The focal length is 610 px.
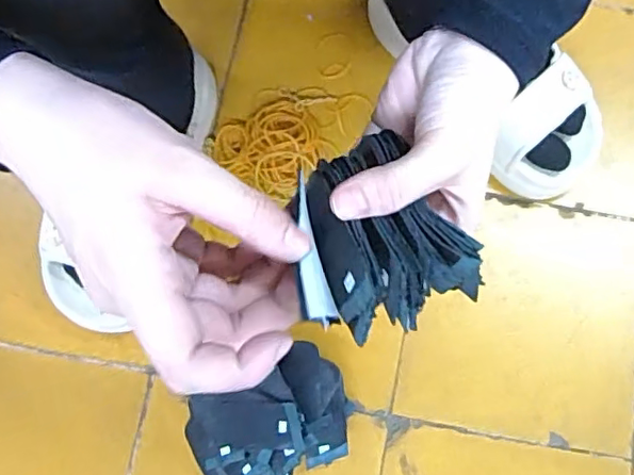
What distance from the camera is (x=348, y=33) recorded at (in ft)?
1.867

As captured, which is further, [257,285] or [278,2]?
[278,2]

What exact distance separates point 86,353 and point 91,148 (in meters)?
0.347

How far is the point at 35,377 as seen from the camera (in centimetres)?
54.1

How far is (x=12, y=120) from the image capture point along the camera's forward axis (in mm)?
237

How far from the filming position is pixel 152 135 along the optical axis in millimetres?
230

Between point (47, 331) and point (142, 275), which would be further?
point (47, 331)

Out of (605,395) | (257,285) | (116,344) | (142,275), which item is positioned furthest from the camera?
(116,344)

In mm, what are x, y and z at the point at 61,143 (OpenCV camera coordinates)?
(-90, -34, 230)

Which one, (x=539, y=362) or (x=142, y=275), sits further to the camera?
(x=539, y=362)

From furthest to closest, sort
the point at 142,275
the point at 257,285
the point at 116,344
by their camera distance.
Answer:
the point at 116,344, the point at 257,285, the point at 142,275

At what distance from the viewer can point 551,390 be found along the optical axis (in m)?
0.491

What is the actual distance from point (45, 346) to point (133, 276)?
0.363 meters

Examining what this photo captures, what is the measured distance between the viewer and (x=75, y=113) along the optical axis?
0.761 feet

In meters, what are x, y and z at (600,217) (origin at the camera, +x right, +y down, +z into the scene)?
(0.248, -0.017, 0.516)

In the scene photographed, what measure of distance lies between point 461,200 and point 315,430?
263 mm

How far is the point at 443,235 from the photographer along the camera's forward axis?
0.255 meters

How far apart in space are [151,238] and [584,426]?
409 mm

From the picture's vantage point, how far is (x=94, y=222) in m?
0.223

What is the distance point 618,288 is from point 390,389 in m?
0.213

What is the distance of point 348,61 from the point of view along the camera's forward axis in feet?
1.851

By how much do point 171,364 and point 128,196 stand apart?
0.060 meters

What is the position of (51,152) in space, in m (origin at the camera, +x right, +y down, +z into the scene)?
(-0.094, -0.030, 0.231)
